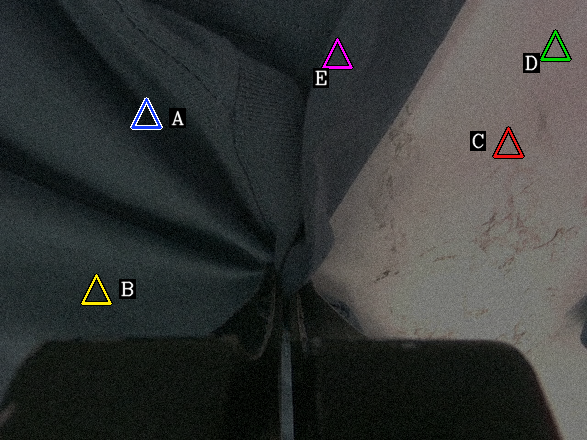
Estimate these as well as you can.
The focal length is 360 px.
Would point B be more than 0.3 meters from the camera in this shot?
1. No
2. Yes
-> 1. No
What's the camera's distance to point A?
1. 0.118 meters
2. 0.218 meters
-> 1. 0.118 meters
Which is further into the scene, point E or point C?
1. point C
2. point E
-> 1. point C
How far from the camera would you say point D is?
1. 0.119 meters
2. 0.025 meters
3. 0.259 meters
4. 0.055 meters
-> 1. 0.119 meters
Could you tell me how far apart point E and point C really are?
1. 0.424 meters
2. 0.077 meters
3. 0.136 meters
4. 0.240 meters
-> 2. 0.077 meters
